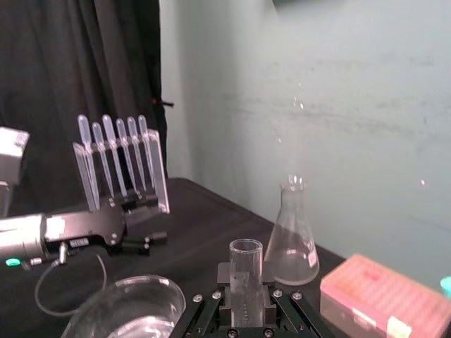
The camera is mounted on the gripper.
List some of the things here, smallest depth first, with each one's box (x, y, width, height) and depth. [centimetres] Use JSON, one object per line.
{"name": "clear glass bowl", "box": [61, 275, 125, 63], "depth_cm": 28.0}
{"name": "pink pipette tip box", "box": [321, 254, 130, 84], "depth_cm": 31.3}
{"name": "glass Erlenmeyer flask", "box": [265, 175, 54, 111], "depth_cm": 39.9}
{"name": "plastic transfer pipette", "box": [78, 115, 21, 95], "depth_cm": 50.4}
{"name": "plastic transfer pipette", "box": [92, 123, 22, 73], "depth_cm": 52.0}
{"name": "plastic transfer pipette", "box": [102, 115, 25, 82], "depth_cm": 52.7}
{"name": "plastic transfer pipette", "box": [116, 118, 21, 74], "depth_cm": 55.3}
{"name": "plastic transfer pipette", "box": [128, 117, 19, 74], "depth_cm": 56.9}
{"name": "plastic transfer pipette", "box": [138, 115, 16, 72], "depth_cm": 58.2}
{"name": "black curtain", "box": [0, 0, 166, 214], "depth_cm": 96.1}

